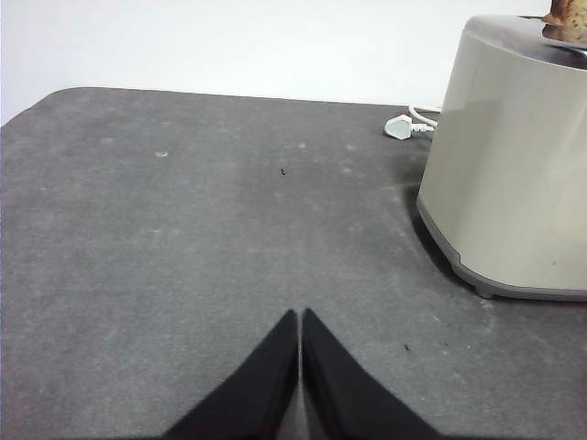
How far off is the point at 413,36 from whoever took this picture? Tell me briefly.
The point at 413,36 appears at a camera distance of 0.68 meters.
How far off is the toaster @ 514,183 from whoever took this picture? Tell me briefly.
The toaster @ 514,183 appears at a camera distance of 0.27 meters.
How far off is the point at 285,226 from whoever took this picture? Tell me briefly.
The point at 285,226 appears at a camera distance of 0.38 meters.
